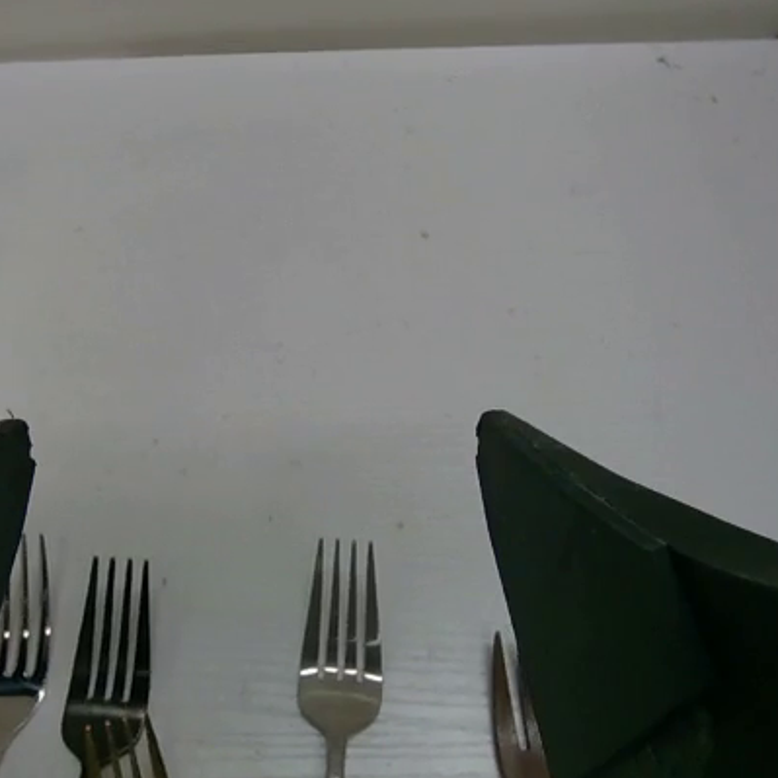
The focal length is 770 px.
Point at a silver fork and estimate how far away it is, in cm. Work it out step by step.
Position in the image: (340, 693)
Opposite edges: (301, 667), (381, 667)
Apparent size = 381 - 301 = 80 px
Actual size ~ 2.6 cm
Depth = focal length * actual size / apparent size = 770 * 2.6 / 80 = 25.0 cm
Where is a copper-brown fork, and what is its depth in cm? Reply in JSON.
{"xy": [517, 751], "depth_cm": 22.7}
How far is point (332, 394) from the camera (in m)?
0.316
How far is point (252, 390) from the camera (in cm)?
32.0
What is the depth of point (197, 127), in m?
0.442
